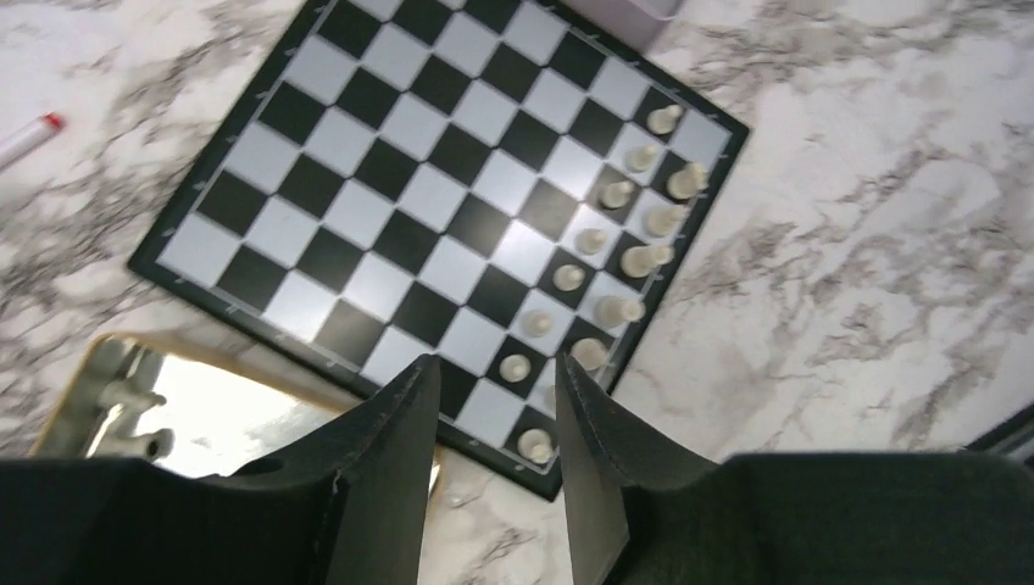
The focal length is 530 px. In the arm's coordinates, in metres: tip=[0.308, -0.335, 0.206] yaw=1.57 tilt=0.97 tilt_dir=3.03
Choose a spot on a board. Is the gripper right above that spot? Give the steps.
Board: at (382, 206)
Where the gripper would land: (460, 356)
Gap right in the picture ~ -0.048 m
Gap up in the picture ~ 0.088 m
Picture right, in the arm's axes = (cos(yaw), sin(yaw)) = (cos(1.57), sin(1.57)) = (0.001, 1.000)
Picture up, in the arm's axes = (-sin(yaw), cos(yaw)) = (-1.000, 0.001)
Move = gap right * picture right + gap up * picture up = -0.048 * (0.001, 1.000) + 0.088 * (-1.000, 0.001) = (-0.088, -0.048) m
Goal = tip + move = (0.308, -0.335) + (-0.088, -0.048) = (0.220, -0.383) m
Length of the move = sqrt((-0.088)**2 + (-0.048)**2) = 0.100 m
Lined up (within 0.02 m)? 0.100 >= 0.02, so no
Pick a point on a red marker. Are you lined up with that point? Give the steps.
Red marker: at (40, 128)
Where the gripper would land: (460, 356)
Gap right in the picture ~ -0.237 m
Gap up in the picture ~ 0.128 m
Picture right, in the arm's axes = (cos(yaw), sin(yaw)) = (cos(1.57), sin(1.57)) = (0.001, 1.000)
Picture up, in the arm's axes = (-sin(yaw), cos(yaw)) = (-1.000, 0.001)
Move = gap right * picture right + gap up * picture up = -0.237 * (0.001, 1.000) + 0.128 * (-1.000, 0.001) = (-0.128, -0.237) m
Goal = tip + move = (0.308, -0.335) + (-0.128, -0.237) = (0.180, -0.572) m
Length of the move = sqrt((-0.128)**2 + (-0.237)**2) = 0.269 m
Lined up (within 0.02 m)? 0.269 >= 0.02, so no
